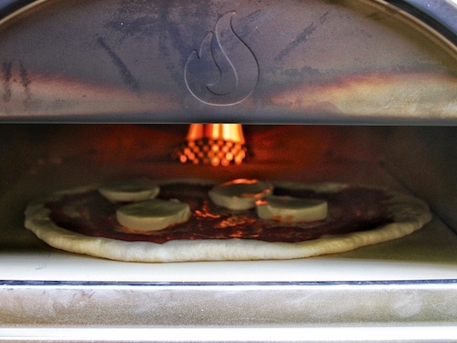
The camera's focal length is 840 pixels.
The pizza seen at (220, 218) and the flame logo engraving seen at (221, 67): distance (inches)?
6.8

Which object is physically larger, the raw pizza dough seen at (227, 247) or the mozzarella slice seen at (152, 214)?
raw pizza dough

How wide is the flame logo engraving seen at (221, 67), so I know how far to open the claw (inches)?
1.7

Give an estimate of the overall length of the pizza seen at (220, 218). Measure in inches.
12.0

